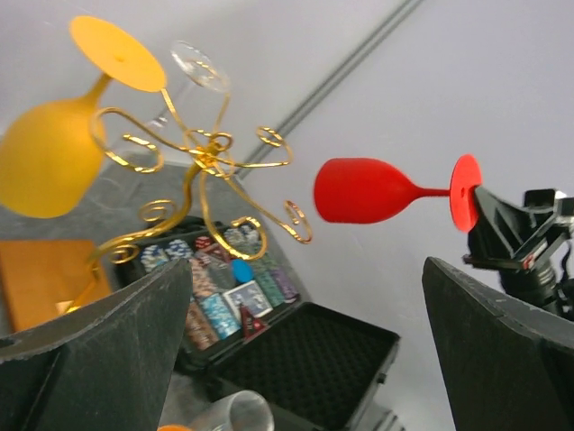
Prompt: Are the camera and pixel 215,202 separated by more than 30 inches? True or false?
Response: true

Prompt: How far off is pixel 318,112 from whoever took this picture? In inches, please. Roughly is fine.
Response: 39 inches

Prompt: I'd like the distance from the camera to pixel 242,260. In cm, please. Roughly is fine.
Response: 75 centimeters

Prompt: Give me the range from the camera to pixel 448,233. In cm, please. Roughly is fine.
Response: 82 centimeters

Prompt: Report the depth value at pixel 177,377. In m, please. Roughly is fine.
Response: 0.57 meters

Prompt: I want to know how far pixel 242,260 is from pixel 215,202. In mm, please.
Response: 224 millimeters

